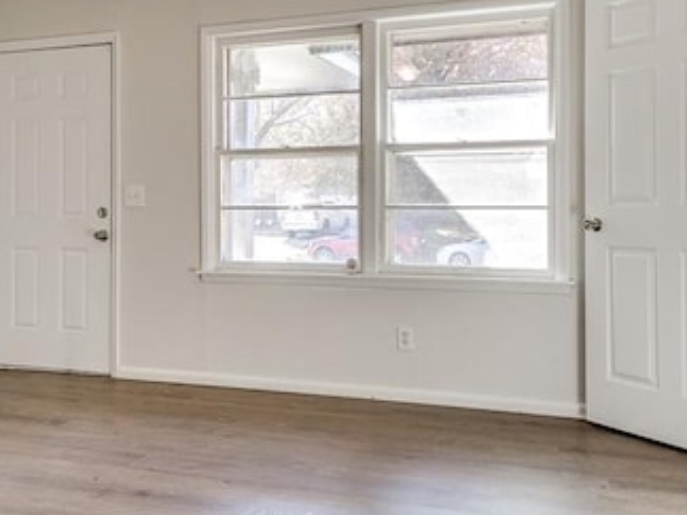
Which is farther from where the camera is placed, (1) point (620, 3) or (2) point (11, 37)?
(2) point (11, 37)

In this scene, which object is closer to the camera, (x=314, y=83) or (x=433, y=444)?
(x=433, y=444)

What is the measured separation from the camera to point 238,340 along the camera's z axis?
414cm

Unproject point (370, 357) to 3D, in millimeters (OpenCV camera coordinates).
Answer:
(130, 508, 3929)

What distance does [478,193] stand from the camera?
373 cm

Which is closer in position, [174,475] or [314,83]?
[174,475]

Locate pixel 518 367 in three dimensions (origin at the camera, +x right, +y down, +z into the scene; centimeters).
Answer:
(85, 52, 372)

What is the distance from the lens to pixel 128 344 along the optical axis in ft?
14.3

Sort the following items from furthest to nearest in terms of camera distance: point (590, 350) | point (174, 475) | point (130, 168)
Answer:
point (130, 168) > point (590, 350) > point (174, 475)

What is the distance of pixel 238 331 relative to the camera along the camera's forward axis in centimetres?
414

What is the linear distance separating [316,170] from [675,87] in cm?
181

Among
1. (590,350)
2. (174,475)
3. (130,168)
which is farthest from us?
(130,168)

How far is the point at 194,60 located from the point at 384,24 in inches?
44.4

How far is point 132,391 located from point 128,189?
3.78ft

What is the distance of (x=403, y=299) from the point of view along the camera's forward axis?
3835mm

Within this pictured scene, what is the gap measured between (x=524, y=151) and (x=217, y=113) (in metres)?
1.71

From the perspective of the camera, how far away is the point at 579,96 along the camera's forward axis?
137 inches

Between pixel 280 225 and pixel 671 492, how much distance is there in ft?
7.33

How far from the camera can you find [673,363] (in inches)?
125

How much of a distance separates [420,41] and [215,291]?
5.87 feet

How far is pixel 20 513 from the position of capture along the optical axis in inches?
101

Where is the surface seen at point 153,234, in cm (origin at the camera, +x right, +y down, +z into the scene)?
(-112, -14, 423)

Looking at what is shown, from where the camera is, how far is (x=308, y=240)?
4.04m
